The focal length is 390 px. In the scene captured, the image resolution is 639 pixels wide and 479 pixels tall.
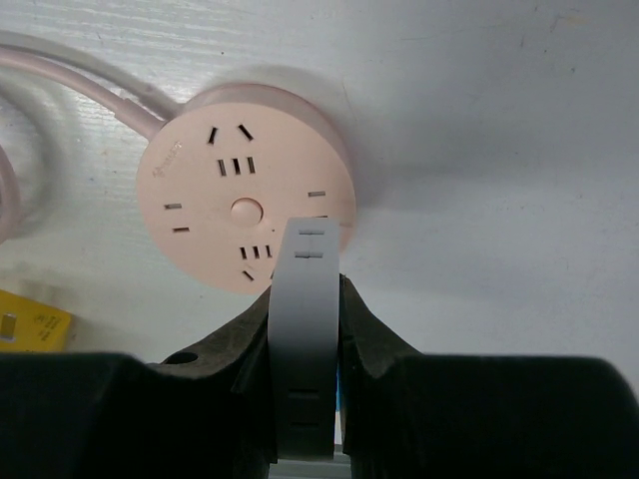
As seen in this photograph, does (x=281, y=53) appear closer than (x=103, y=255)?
Yes

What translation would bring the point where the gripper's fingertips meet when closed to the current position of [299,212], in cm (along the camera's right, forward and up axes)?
(-0.8, 2.9, 3.0)

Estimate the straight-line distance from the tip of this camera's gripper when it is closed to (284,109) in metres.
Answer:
0.071

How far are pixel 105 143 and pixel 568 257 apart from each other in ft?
0.858

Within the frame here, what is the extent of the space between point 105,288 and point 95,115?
0.362 ft

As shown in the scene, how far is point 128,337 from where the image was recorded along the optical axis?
0.265 metres

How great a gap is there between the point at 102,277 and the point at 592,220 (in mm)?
287

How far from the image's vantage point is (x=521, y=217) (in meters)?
0.216

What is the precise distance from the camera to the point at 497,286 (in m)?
0.244

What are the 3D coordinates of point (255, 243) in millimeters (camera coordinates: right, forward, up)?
(-35, 188, -3)

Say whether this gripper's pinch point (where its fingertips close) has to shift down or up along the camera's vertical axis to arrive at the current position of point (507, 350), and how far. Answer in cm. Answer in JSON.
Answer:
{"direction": "down", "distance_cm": 6.2}

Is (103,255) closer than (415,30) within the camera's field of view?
No

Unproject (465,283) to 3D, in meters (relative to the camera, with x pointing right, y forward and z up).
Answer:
(0.085, 0.242, -0.029)

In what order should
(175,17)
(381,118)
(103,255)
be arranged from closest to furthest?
(175,17) < (381,118) < (103,255)

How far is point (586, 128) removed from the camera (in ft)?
0.617

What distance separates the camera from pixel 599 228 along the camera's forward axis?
0.723 ft

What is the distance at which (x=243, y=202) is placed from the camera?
0.174m

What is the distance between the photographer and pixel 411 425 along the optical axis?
31mm

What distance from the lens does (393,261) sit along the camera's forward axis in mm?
231

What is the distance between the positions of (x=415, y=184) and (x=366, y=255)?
51 millimetres

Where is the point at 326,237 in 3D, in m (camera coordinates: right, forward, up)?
(0.000, 0.119, 0.000)

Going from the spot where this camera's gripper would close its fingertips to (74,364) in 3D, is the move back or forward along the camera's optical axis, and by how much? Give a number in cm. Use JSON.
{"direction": "back", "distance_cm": 11.6}

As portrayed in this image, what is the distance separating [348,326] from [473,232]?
15.0cm

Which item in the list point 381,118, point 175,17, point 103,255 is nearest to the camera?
point 175,17

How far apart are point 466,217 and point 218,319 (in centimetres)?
16.6

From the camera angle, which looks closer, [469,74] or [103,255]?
[469,74]

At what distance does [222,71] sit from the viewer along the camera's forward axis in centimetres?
17.1
